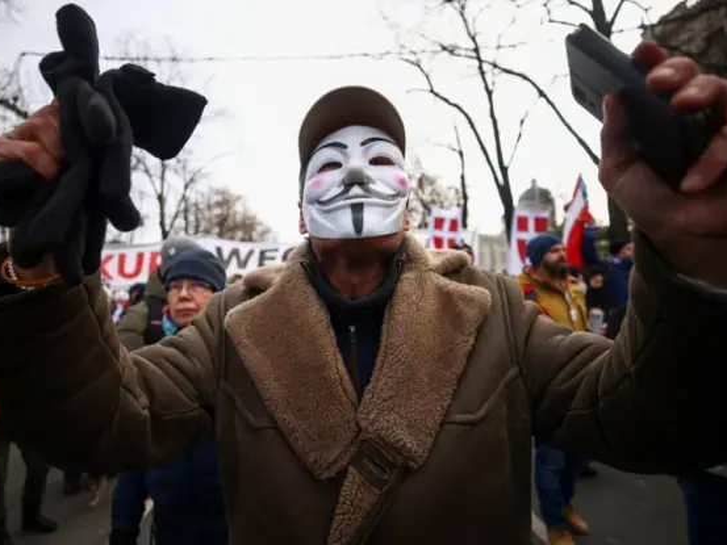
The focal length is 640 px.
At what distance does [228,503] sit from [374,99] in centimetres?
124

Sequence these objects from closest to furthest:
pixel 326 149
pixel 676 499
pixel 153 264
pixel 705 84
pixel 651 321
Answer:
pixel 705 84 < pixel 651 321 < pixel 326 149 < pixel 676 499 < pixel 153 264

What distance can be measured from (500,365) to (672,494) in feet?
14.2

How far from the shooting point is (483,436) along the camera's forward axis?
59.1 inches

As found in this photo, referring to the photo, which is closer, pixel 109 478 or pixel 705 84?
pixel 705 84

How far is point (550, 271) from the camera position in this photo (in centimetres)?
506

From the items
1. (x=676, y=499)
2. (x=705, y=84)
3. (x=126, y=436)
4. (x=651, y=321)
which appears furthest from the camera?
(x=676, y=499)

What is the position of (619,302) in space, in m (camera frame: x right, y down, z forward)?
(2.76, 0.33, 6.86)

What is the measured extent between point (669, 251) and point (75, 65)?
108cm

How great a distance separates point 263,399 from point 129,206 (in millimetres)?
647

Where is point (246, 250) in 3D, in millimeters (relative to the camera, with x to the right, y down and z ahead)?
(-2335, -446, 12688)

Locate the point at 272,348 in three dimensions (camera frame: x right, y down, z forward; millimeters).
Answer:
(-235, 198, 1651)

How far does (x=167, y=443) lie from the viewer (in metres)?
1.59

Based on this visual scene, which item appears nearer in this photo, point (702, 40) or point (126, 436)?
point (126, 436)

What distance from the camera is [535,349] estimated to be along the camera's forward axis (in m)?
1.59

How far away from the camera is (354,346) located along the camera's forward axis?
5.52 feet

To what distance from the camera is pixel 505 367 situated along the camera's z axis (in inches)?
62.2

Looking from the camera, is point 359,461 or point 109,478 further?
point 109,478

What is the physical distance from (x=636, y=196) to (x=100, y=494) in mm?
6022

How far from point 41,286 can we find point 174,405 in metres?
0.51

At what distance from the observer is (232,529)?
62.4 inches

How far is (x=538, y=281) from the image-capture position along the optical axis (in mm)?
5098

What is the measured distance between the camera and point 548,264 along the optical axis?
5.05 metres
